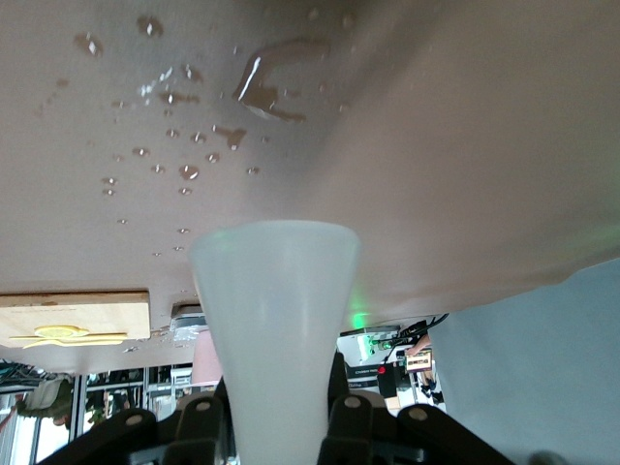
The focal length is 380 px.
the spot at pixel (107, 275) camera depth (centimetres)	42.8
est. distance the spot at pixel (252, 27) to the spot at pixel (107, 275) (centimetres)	37.1
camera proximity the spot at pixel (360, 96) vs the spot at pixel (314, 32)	spot at pixel (314, 32)
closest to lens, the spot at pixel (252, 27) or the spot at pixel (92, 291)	spot at pixel (252, 27)
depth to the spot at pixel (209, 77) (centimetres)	17.5
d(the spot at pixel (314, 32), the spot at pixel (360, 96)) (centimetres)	5.0
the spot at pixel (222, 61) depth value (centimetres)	16.7
